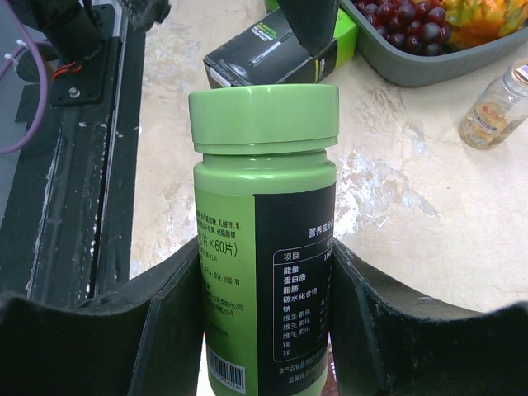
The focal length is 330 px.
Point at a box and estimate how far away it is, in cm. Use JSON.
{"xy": [266, 54], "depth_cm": 39.2}
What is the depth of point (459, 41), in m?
0.40
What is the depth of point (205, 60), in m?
0.39
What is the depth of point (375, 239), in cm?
34.3
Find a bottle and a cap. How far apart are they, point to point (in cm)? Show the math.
Bottle: at (265, 176), depth ≈ 9.0 cm
Cap: at (289, 117), depth ≈ 8.8 cm
Offset in the image plane ≈ 1.7 cm
Depth offset = 9.0 − 8.8 = 0.2 cm
Total distance = √(offset in the image plane² + depth offset²) = √(1.7² + 0.2²) = 1.7 cm
